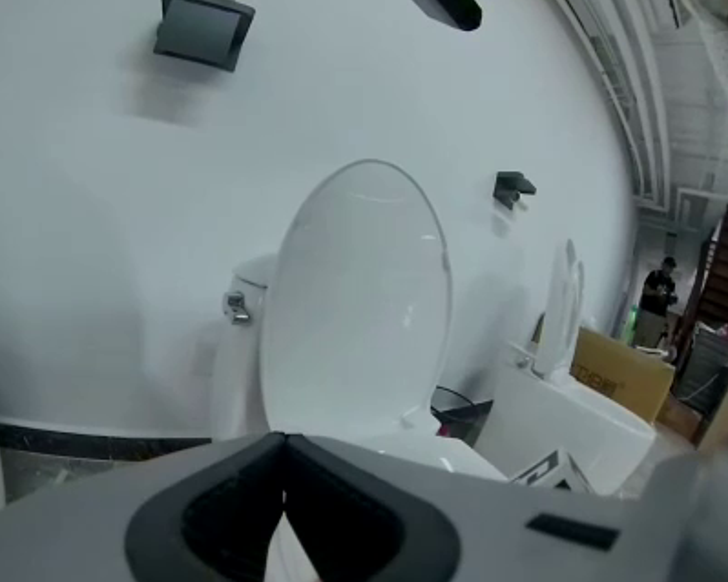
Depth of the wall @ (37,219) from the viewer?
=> I'd estimate 28.0 cm.
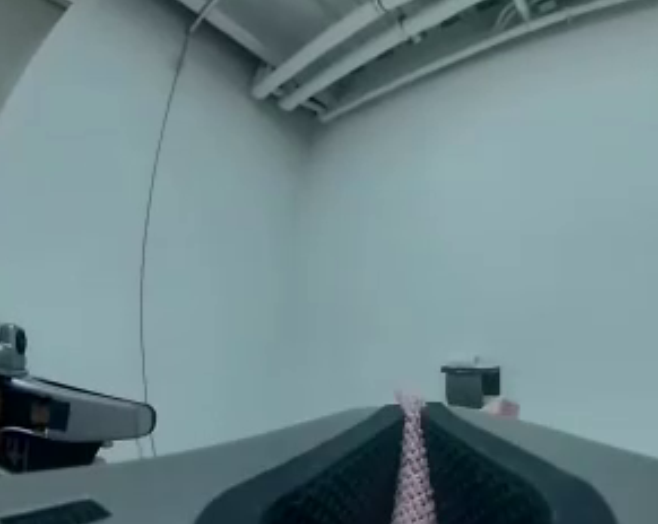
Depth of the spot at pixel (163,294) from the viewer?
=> I'd estimate 151.0 cm.
